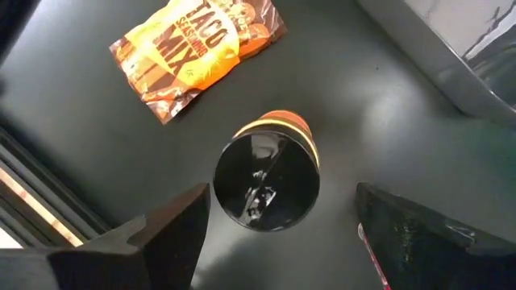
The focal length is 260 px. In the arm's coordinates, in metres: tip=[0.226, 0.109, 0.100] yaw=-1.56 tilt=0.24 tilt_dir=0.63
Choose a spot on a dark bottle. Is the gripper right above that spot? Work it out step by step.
Dark bottle: at (268, 181)
Going straight down, the gripper lands at: (284, 192)
Error right in the picture ≈ -0.005 m
Error up in the picture ≈ 0.008 m
Picture right, in the arm's axes = (cos(yaw), sin(yaw)) = (cos(-1.56), sin(-1.56)) = (0.011, -1.000)
Picture up, in the arm's axes = (-sin(yaw), cos(yaw)) = (1.000, 0.011)
Move = error right × picture right + error up × picture up = -0.005 × (0.011, -1.000) + 0.008 × (1.000, 0.011) = (0.008, 0.005) m
Goal = tip + move = (0.226, 0.109) + (0.008, 0.005) = (0.234, 0.114) m
Length of the move = √(0.008² + 0.005²) = 0.009 m
Lined up (within 0.02 m)? 0.009 < 0.02, so yes
